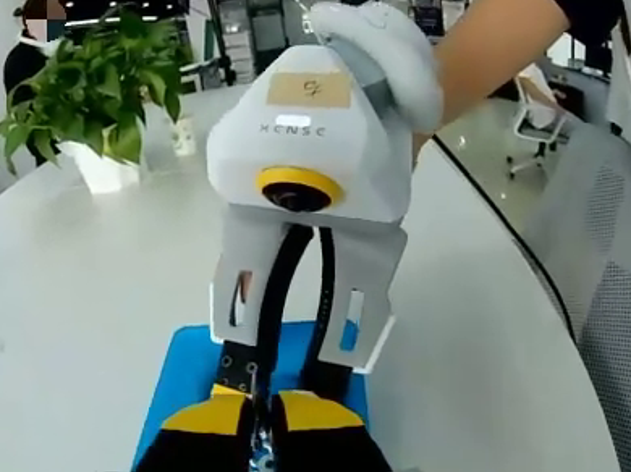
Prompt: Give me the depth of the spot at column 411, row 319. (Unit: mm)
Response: It's 275 millimetres away.

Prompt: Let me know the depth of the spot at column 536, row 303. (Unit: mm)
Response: Estimated at 271 millimetres.

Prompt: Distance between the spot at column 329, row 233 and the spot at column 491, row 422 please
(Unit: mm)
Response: ~177 millimetres

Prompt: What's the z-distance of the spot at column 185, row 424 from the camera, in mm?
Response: Estimated at 78 millimetres.

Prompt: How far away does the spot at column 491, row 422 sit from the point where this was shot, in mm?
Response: Maybe 187 millimetres.

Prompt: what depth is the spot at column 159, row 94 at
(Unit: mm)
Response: The camera is 487 millimetres from the spot at column 159, row 94.

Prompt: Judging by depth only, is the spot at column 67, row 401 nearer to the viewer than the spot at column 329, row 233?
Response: no

